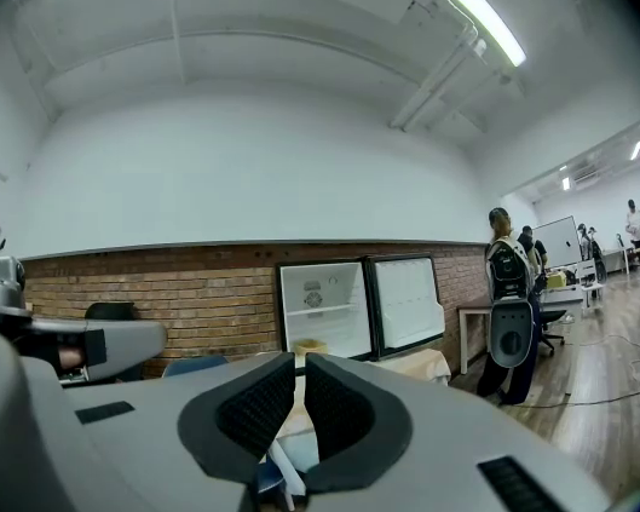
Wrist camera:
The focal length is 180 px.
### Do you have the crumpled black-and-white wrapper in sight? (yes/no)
No.

